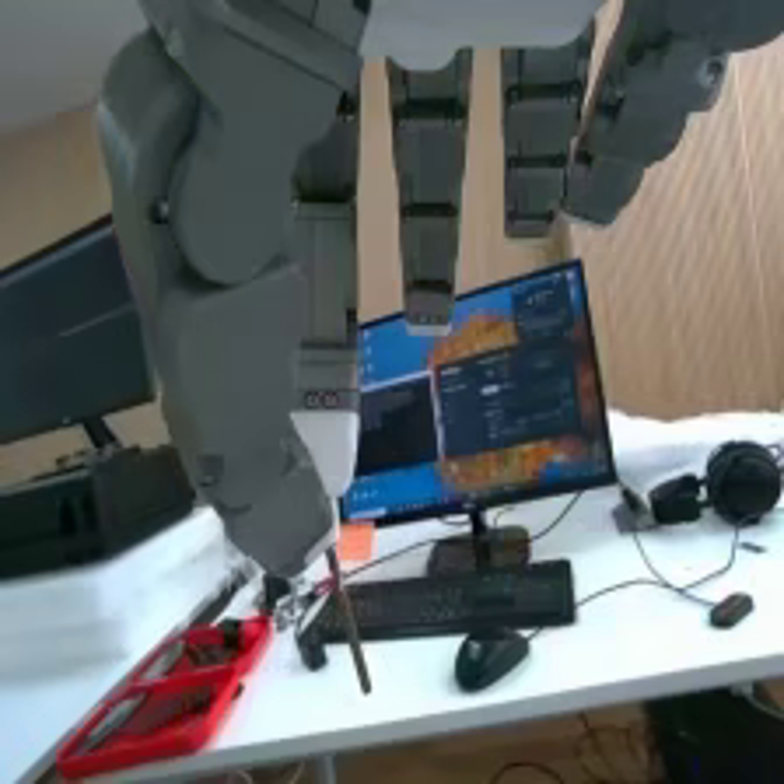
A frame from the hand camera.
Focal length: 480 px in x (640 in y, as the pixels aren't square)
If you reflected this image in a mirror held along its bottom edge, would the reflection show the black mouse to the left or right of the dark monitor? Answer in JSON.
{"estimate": "right"}
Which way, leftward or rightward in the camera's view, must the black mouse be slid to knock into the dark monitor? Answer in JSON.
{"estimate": "leftward"}
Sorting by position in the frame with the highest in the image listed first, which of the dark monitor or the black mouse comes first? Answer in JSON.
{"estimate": "the dark monitor"}
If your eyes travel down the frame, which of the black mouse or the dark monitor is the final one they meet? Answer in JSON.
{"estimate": "the black mouse"}
